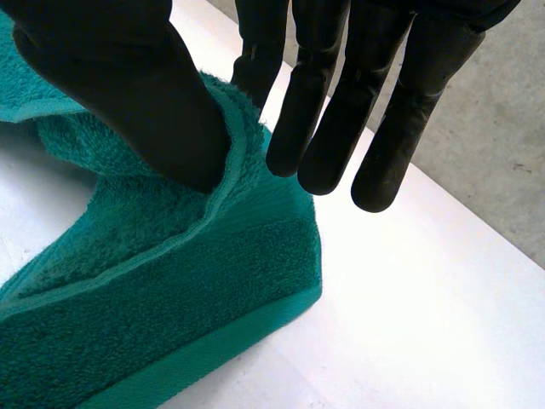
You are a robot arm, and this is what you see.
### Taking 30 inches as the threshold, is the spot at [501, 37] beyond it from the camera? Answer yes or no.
No.

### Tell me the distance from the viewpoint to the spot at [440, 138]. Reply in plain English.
Approximately 23.8 inches.

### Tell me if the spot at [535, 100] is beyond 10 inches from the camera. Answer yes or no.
Yes.

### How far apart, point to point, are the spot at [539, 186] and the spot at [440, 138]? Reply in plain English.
About 6.9 inches, straight-line.

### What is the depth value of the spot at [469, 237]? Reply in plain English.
Maybe 20.3 inches.

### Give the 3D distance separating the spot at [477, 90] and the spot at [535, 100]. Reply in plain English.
3.2 inches or so.

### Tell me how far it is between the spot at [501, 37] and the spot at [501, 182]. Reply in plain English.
About 9.3 inches.

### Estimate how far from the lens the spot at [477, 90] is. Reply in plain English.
It's 21.8 inches away.

